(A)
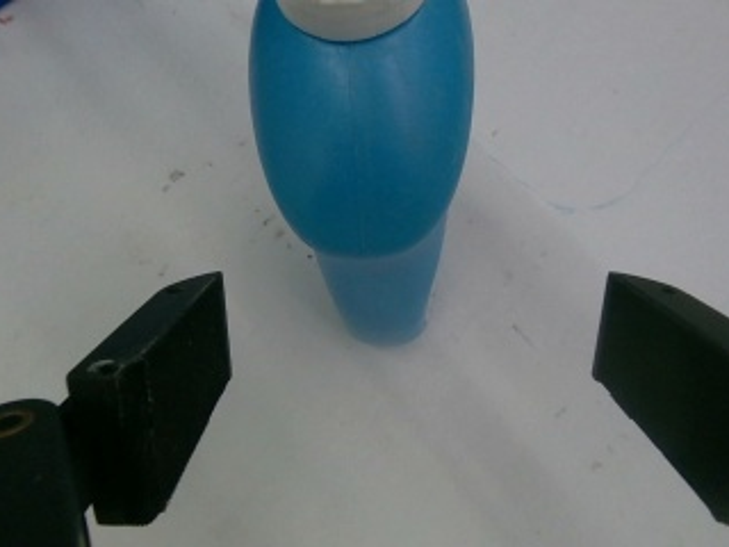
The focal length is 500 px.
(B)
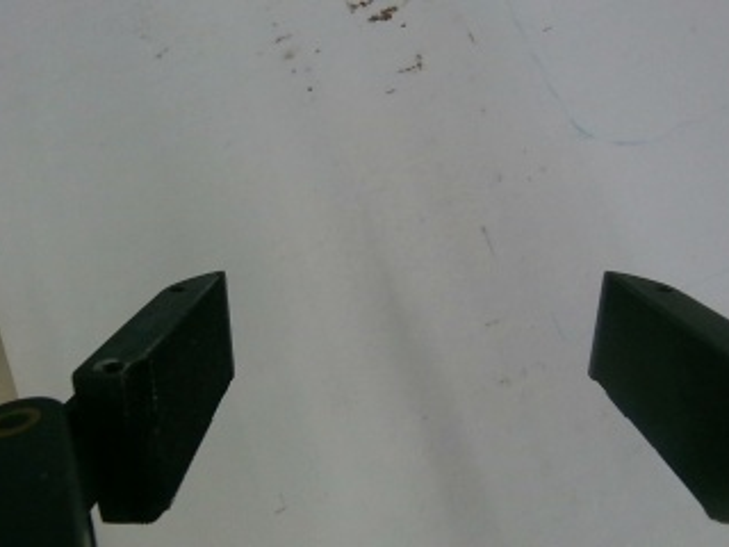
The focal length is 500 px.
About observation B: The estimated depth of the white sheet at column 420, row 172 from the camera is 9.5 inches.
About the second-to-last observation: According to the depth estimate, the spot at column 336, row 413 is 9.4 inches from the camera.
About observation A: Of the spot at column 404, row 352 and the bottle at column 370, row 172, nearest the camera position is the bottle at column 370, row 172.
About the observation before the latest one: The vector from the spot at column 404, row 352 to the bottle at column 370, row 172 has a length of 6.0 inches.
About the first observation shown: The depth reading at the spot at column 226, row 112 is 11.7 inches.
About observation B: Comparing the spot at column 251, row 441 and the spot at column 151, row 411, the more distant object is the spot at column 251, row 441.
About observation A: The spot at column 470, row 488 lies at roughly 8.8 inches from the camera.
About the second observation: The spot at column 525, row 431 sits 8.7 inches from the camera.
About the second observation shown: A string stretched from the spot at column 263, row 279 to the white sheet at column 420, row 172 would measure 3.6 inches.
